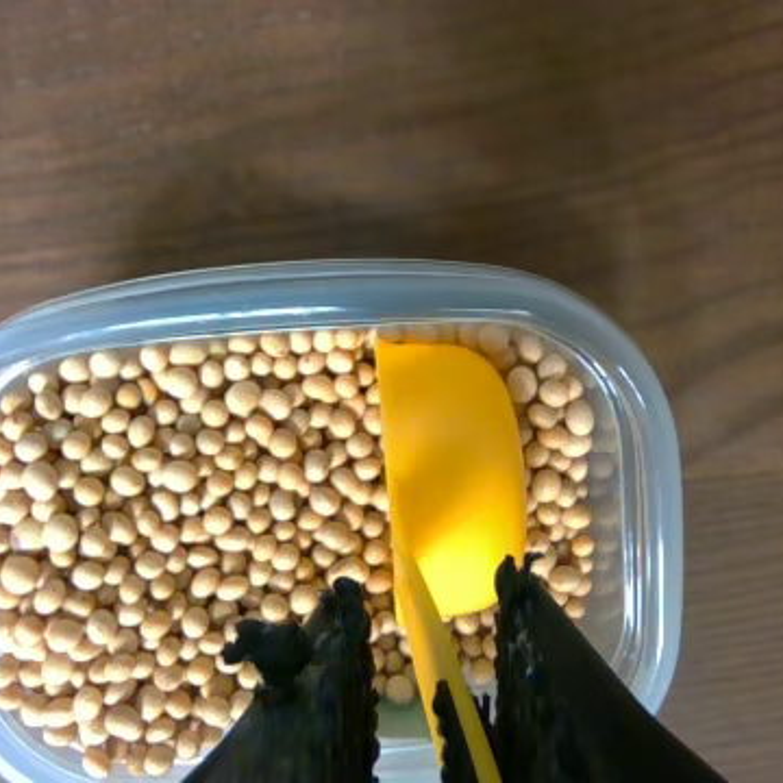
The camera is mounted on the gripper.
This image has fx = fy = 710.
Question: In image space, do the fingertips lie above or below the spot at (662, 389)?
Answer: below

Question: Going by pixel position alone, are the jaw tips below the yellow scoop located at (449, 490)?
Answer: yes

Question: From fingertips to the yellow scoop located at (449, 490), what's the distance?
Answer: about 53 millimeters

